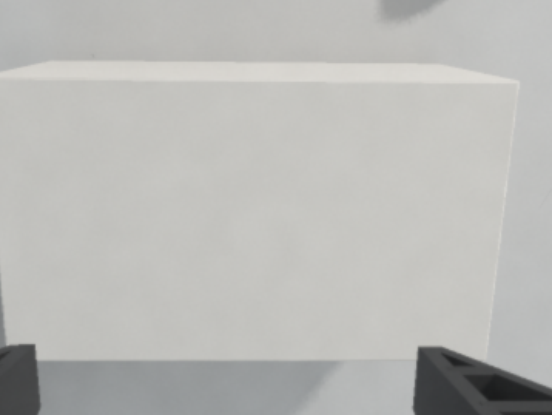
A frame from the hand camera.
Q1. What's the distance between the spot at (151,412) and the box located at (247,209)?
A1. It's about 176 mm.

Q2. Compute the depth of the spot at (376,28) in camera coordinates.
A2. Its depth is about 331 mm.

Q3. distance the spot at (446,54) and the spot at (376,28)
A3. Somewhere around 34 mm.

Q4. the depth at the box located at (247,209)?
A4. It's about 245 mm away.

